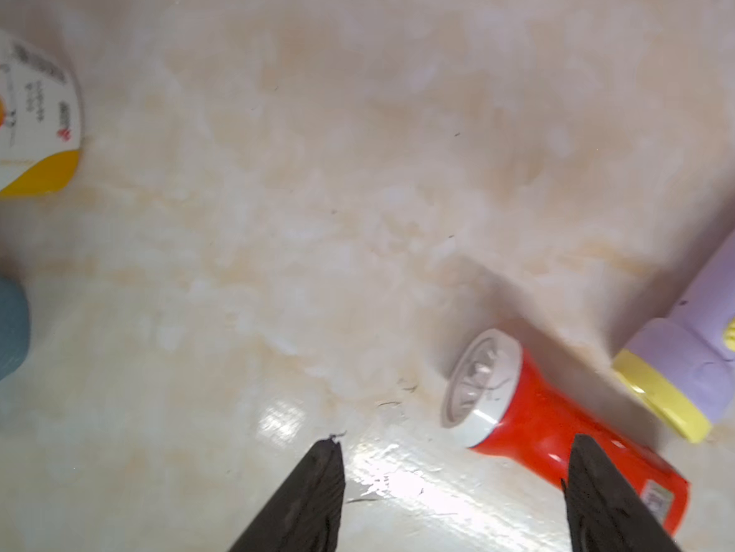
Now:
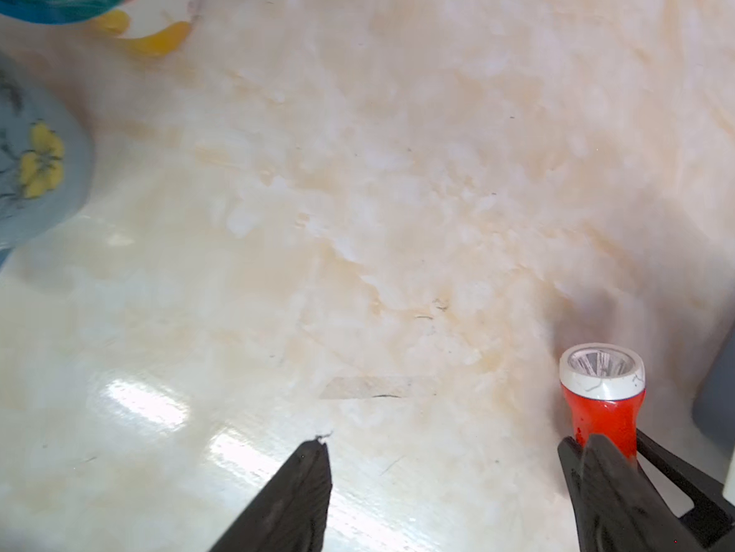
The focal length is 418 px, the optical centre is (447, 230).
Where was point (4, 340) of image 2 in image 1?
out of view
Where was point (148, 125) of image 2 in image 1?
[67, 260]
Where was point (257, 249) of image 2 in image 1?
[191, 362]
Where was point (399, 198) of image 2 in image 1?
[333, 271]
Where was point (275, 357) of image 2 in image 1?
[232, 473]
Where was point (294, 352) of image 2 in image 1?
[250, 464]
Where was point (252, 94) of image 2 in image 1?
[154, 199]
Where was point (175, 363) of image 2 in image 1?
[138, 491]
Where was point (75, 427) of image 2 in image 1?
out of view
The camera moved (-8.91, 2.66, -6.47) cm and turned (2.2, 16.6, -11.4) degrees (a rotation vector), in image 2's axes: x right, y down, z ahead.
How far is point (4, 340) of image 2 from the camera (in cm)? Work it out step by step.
Same point in image 1: out of view, so can't triangulate
Depth ≈ 19.1 cm
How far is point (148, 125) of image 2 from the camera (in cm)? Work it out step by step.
Same point in image 1: (67, 260)
Lens distortion: small
Without the rotation = (67, 260) rotated by (-2.2, -16.6, 11.4) degrees = (-244, 169)
Shift in x = -244 - 148 = -392 px
Pixels from centre = -244 - 447 = -691 px
Depth = (focal length * move right - pixels from centre * move ahead) / shift = (418 * (-8.91) - (-691) * (-6.47)) / (-392) = (-3724.38 - 4470.77) / (-392) = -8195.15 / (-392) = 20.9 cm
